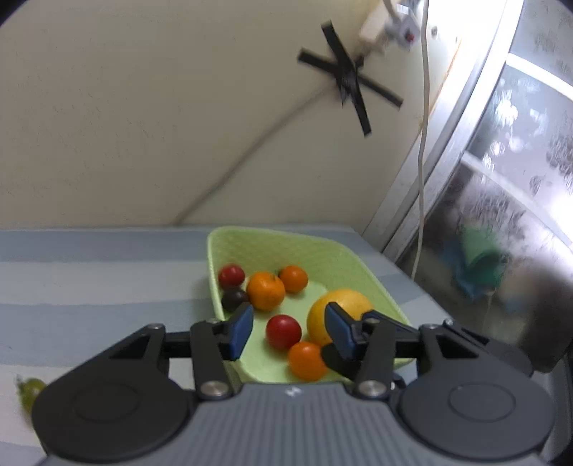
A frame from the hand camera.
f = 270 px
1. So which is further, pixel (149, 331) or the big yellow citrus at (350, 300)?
the big yellow citrus at (350, 300)
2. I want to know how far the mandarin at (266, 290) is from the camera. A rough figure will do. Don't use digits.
nine inches
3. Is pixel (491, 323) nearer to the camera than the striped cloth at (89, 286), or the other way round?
the striped cloth at (89, 286)
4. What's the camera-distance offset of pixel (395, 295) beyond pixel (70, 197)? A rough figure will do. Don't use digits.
six inches
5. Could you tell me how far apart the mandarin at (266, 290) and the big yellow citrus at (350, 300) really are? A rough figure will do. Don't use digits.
three inches
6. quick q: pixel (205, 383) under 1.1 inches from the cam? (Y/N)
N
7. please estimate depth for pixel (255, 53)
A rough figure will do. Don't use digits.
nine inches
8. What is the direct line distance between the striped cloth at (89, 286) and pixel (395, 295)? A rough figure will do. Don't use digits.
fifteen inches
